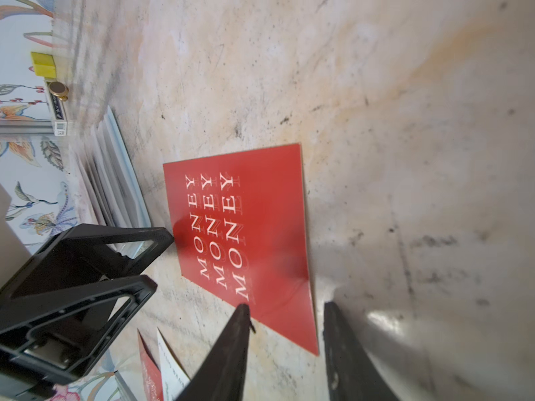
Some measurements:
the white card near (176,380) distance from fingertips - 0.25 m.
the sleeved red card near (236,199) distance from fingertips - 0.06 m.
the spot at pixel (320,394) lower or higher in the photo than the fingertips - Lower.
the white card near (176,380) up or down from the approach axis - Down.
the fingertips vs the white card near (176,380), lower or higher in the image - Higher.
